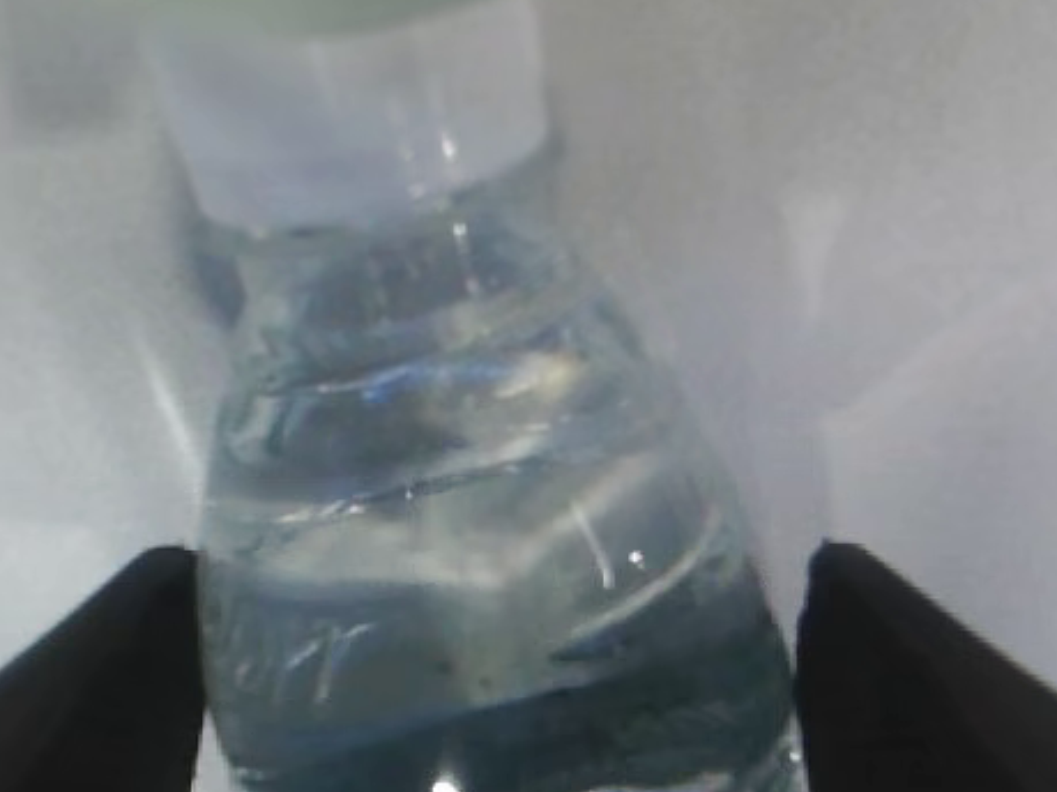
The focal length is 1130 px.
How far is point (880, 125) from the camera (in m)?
0.132
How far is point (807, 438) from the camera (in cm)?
14.9
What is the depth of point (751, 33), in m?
0.126
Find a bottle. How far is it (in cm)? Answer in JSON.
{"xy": [450, 470], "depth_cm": 13.0}
